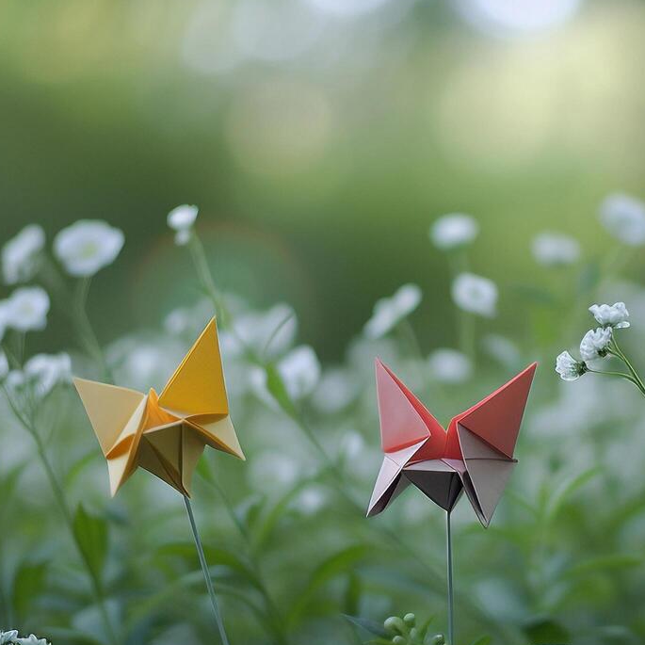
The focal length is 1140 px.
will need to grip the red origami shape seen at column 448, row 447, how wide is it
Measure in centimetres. 4.3cm
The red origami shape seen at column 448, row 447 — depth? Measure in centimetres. 35.7cm
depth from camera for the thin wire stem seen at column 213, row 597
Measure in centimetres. 35.3cm
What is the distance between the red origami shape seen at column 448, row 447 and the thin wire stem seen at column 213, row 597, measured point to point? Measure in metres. 0.086m
